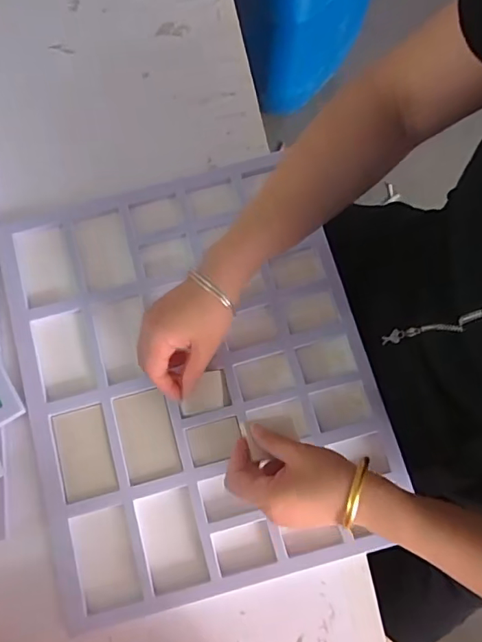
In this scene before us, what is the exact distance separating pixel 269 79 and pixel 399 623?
114.3 cm

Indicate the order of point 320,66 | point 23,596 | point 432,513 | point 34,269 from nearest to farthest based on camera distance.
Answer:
point 432,513, point 23,596, point 34,269, point 320,66

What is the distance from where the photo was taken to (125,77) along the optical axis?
23.75 inches

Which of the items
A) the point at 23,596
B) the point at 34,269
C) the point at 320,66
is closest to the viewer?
the point at 23,596

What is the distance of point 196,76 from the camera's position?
1.999ft

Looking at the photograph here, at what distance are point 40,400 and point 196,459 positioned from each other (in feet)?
0.560

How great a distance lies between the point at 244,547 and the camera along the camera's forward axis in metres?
0.459

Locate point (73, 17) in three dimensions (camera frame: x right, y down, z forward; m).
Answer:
(-0.207, -0.375, 0.622)

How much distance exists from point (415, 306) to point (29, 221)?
16.94 inches

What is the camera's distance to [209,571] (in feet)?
1.478

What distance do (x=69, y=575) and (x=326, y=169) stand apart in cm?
43.4

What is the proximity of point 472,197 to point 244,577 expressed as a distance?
1.408 feet

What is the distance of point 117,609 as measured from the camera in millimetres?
438

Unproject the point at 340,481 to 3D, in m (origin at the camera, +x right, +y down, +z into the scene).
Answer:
(0.079, 0.128, 0.384)

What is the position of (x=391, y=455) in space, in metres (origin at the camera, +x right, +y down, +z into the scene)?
(0.148, 0.134, 0.481)

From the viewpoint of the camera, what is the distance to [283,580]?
1.480 ft

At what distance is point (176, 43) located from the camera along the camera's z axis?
617 mm

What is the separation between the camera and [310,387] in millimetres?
498

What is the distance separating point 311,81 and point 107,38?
760 millimetres

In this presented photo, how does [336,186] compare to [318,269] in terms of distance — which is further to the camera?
[318,269]

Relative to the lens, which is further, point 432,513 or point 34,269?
point 34,269

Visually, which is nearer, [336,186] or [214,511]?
[336,186]

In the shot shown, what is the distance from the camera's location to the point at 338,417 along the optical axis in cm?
49.3
